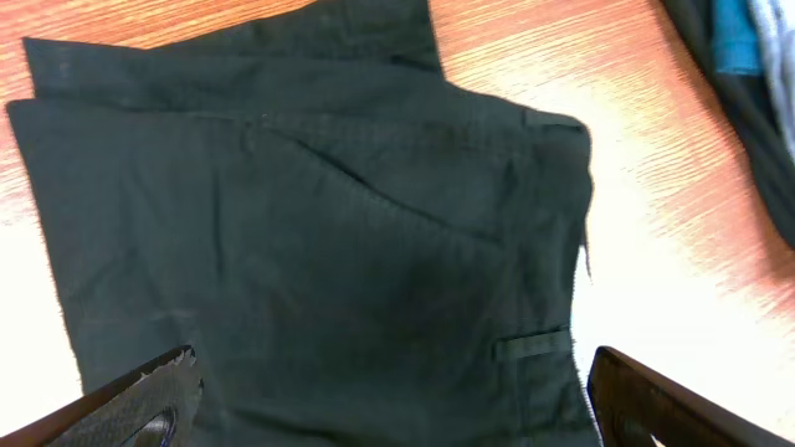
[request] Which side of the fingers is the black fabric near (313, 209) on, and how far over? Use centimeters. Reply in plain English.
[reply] Close to 4.7 cm to the left.
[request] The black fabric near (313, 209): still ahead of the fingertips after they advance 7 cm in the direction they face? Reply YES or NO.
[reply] YES.
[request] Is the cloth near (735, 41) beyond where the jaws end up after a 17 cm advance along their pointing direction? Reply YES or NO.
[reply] YES.
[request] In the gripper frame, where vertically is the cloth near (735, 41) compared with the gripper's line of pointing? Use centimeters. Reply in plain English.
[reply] 6.4 cm up.
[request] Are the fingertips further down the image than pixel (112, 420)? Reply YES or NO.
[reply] NO.
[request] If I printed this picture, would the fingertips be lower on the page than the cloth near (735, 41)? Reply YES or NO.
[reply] YES.
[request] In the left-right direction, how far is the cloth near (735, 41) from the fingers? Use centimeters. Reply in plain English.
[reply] Probably 24.6 cm to the right.
